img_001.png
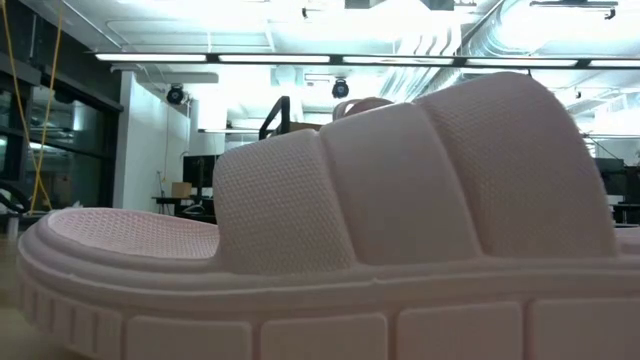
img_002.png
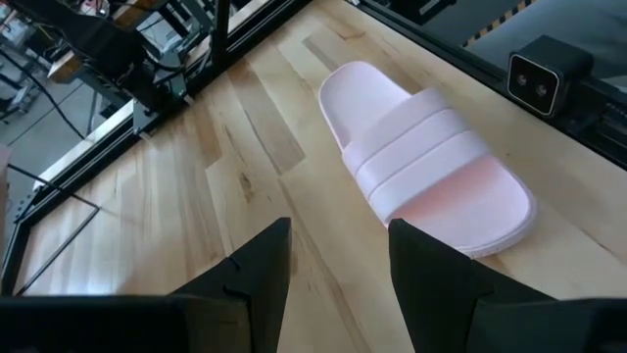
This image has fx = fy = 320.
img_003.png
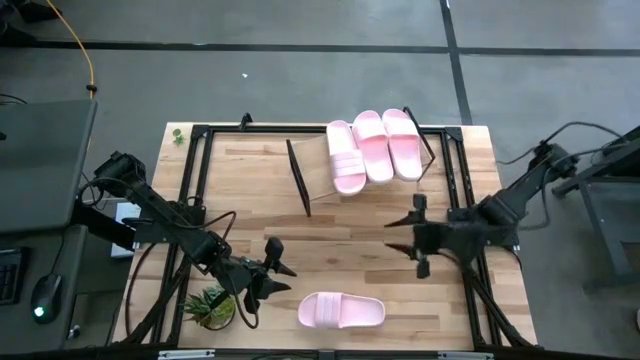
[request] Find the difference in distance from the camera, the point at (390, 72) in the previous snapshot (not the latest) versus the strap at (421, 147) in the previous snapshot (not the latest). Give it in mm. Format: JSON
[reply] {"estimate_mm": 134}
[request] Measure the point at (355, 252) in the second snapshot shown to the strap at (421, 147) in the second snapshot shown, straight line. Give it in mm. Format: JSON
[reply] {"estimate_mm": 108}
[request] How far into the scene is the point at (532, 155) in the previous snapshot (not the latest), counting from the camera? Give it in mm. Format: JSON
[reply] {"estimate_mm": 252}
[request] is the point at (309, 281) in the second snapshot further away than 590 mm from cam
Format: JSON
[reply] {"estimate": false}
